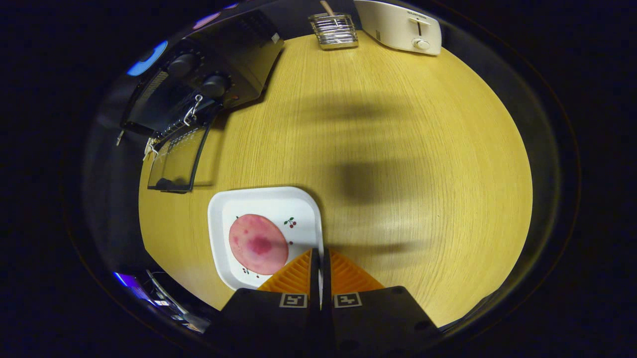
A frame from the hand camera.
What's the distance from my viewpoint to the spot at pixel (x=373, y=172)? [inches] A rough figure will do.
6 in
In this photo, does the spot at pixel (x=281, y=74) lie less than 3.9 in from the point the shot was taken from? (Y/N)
N
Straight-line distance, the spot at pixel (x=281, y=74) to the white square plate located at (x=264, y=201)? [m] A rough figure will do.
0.24 m
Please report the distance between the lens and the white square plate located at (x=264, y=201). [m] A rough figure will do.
0.15 m
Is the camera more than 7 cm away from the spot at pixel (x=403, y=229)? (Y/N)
Y
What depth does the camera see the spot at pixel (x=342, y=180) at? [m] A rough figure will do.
0.15 m
